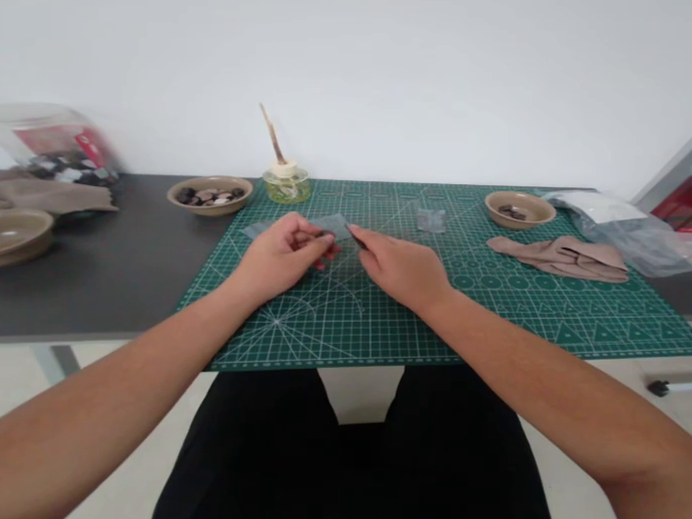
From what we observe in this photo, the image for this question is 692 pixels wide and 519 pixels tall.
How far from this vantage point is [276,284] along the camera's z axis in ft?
1.112

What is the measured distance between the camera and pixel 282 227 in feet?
1.127

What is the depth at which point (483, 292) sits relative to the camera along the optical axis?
373mm

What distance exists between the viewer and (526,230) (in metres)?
0.474

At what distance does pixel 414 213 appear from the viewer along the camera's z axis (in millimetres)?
511

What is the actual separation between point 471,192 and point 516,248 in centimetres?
21.4

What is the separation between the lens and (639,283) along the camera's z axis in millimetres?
374

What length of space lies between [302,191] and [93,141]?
0.341m

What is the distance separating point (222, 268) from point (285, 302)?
108mm

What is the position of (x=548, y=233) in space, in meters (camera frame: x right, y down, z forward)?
(0.335, -0.057, 0.465)

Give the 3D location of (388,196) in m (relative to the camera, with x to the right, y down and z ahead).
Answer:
(0.079, -0.155, 0.558)

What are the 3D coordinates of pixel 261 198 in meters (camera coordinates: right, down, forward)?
(-0.139, -0.140, 0.553)

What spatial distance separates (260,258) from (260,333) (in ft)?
0.341

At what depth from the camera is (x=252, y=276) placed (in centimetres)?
33.2

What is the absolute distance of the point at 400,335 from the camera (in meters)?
0.341

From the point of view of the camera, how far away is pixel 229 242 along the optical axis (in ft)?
1.522
